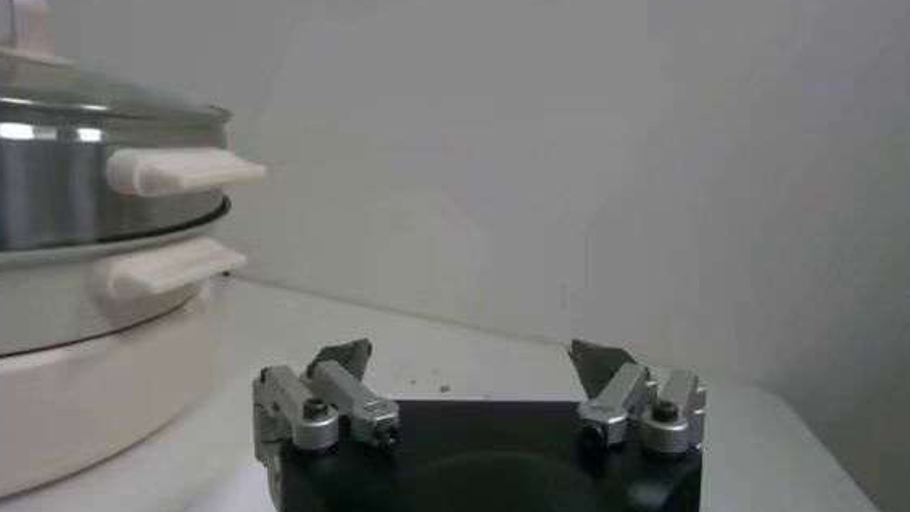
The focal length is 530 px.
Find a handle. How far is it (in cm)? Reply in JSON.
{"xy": [148, 173], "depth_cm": 27.9}
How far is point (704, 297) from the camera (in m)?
0.563
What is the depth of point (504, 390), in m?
0.494
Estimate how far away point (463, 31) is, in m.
0.566
